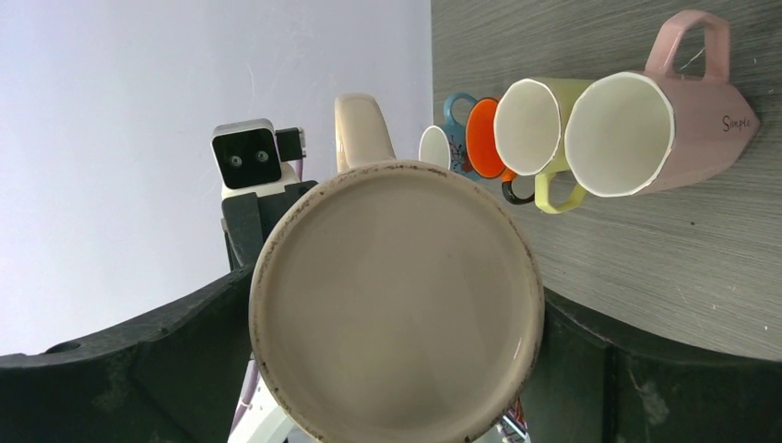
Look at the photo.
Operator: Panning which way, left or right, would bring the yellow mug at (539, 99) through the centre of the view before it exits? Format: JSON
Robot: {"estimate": "right"}
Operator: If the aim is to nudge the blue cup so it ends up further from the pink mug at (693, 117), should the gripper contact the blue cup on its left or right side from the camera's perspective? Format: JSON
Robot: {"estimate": "right"}
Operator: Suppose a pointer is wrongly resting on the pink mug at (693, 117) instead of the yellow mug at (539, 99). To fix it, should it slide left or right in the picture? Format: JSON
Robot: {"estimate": "left"}
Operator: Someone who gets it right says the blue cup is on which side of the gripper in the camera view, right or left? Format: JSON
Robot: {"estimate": "right"}
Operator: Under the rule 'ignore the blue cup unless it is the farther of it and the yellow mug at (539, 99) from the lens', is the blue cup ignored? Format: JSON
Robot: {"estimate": "no"}
